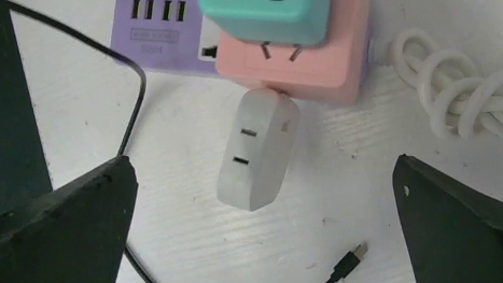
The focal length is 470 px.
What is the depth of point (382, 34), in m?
0.278
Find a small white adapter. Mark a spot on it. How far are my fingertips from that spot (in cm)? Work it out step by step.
Where the fingertips would meet: at (266, 166), depth ~ 14.9 cm
Small white adapter: at (261, 141), depth ~ 19.9 cm
Forward = object depth - fingertip depth = 19.9 - 14.9 = 5.0 cm
Right of the fingertips ~ -0.3 cm
Down from the fingertips ~ -0.5 cm
Distance = sqrt(forward**2 + right**2 + down**2) = sqrt(5.0**2 + (-0.3)**2 + (-0.5)**2) = 5.0 cm
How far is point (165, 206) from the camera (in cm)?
31.1
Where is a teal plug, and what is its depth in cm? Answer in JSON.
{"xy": [290, 19], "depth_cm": 15.3}
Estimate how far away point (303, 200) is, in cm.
28.7
